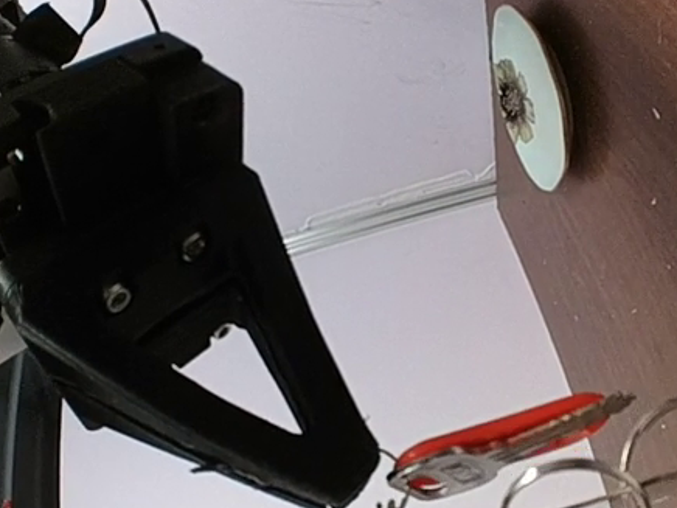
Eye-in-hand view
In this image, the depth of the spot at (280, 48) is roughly 684 mm.
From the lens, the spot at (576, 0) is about 353 mm away.
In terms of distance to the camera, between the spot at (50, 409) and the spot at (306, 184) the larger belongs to the spot at (50, 409).
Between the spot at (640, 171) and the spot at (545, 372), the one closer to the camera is the spot at (640, 171).
